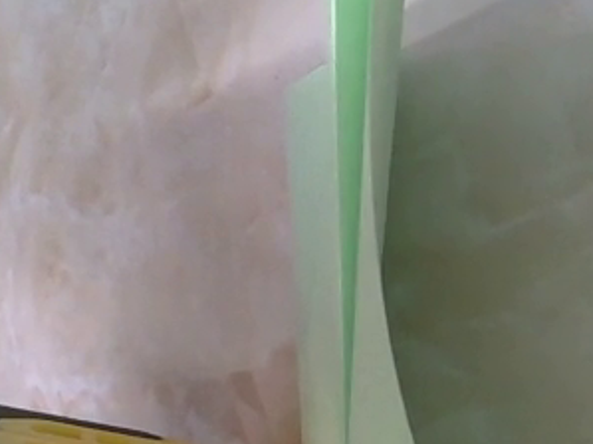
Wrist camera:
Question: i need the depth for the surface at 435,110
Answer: 0.133m

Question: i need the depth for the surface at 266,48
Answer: 0.170m

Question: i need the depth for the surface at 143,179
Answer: 0.210m

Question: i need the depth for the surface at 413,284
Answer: 0.134m

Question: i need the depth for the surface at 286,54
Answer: 0.164m

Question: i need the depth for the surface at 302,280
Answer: 0.153m

